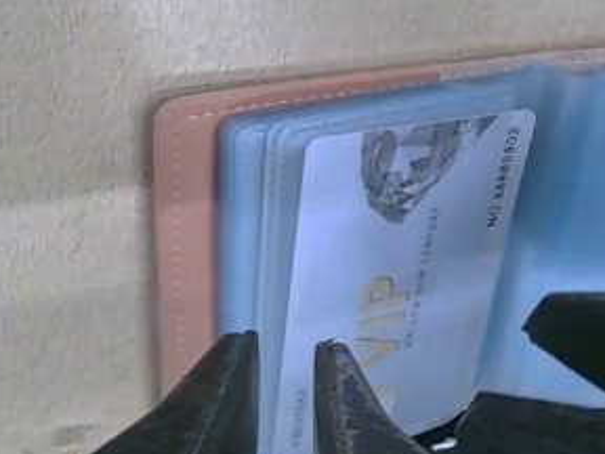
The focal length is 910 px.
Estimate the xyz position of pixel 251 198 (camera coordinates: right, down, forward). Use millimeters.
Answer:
(-10, -5, 171)

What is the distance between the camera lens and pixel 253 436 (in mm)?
136

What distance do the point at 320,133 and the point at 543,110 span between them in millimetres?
54

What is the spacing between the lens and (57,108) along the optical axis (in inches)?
6.28

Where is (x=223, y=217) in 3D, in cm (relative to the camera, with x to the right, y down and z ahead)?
(-1.5, -0.2, 17.6)

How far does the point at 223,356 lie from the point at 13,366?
7.4 cm

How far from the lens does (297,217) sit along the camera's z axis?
6.93 inches

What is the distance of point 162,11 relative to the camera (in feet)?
0.513

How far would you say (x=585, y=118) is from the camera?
0.193m

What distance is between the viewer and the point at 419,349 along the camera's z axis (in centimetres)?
21.3

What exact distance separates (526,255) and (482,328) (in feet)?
0.071

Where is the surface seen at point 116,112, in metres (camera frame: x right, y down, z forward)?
(-0.033, -0.021, 0.164)

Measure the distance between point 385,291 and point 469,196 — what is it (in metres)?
0.027

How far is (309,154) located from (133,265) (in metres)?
0.044

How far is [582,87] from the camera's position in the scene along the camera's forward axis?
0.628ft

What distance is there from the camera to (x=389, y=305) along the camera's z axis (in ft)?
0.656

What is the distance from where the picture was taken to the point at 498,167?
7.52 inches

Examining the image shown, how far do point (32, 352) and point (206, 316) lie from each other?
36mm
